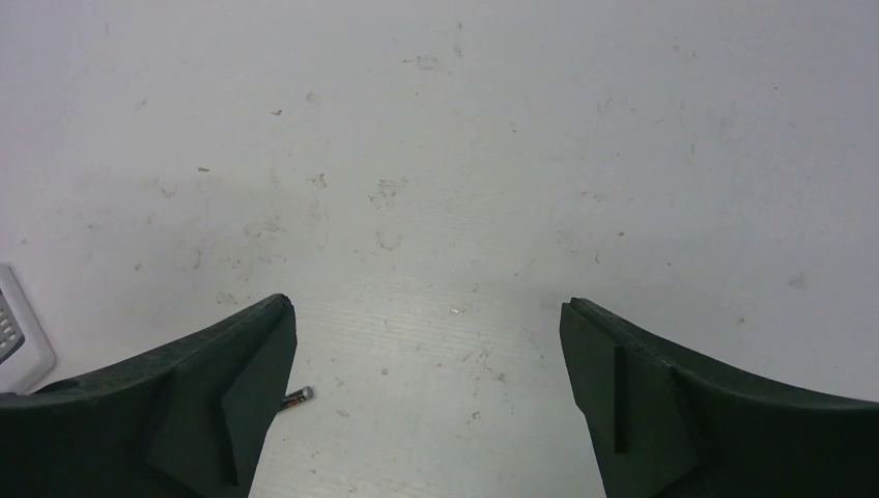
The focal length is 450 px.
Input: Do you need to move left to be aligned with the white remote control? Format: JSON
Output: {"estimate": true}
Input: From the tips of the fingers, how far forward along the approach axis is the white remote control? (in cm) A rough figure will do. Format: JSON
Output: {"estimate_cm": 10}
